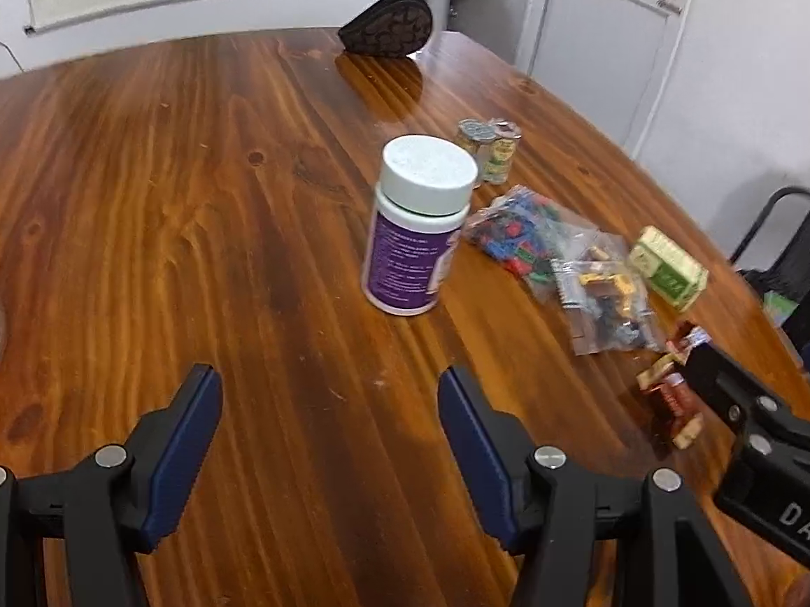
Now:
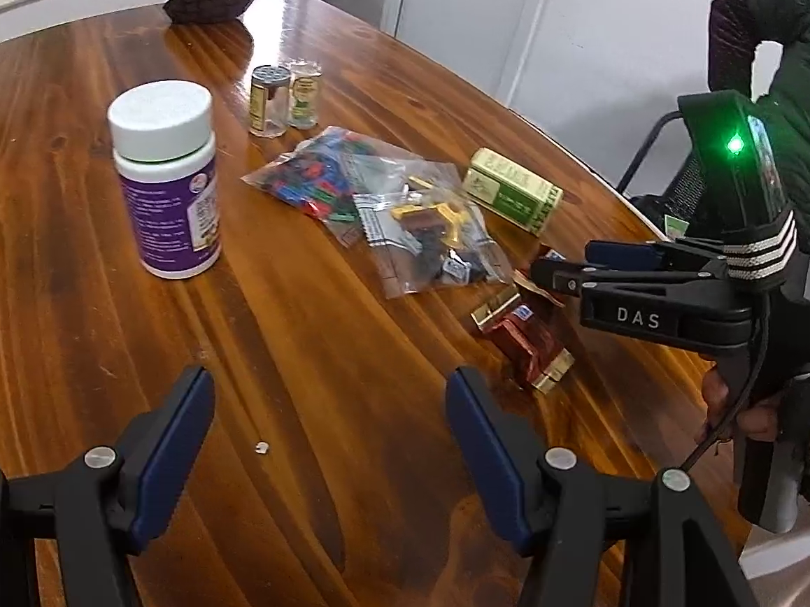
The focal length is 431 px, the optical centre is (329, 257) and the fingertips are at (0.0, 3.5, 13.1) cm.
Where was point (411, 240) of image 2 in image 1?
[594, 306]
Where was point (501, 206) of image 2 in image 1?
[658, 281]
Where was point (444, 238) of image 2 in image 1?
[618, 306]
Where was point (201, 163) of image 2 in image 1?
[460, 221]
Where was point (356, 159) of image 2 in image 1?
[549, 224]
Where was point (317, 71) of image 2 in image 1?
[515, 134]
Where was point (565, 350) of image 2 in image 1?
[699, 414]
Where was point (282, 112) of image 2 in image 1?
[480, 166]
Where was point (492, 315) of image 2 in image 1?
[652, 379]
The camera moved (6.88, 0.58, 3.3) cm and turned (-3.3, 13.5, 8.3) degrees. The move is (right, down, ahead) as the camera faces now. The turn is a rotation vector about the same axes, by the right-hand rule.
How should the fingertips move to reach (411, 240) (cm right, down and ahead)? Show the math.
In image 1: (594, 306)
Lens distortion: too large to triangulate
Estimated depth ≈ 25.1 cm
Right of the camera = (x - centre x) · depth / focal length = (411 - 329) · 25.1 / 431 = 4.8 cm
Down from the camera = (y - centre y) · depth / focal length = (240 - 257) · 25.1 / 431 = -1.0 cm
From the fingertips = (right, down, depth) - fingertips = (4.8, -1.0, 25.1) - (0.0, 3.5, 13.1) = (4.8, -4.5, 12.0) cm
Between the fingers? no
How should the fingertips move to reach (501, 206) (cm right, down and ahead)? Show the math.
In image 1: (658, 281)
Lens distortion: too large to triangulate
Estimated depth ≈ 29.6 cm
Right of the camera ≈ 12.6 cm
Down from the camera ≈ -3.7 cm
From the fingertips = (right, down, depth) - fingertips = (12.6, -3.7, 29.6) - (0.0, 3.5, 13.1) = (12.6, -7.2, 16.5) cm
Between the fingers? no
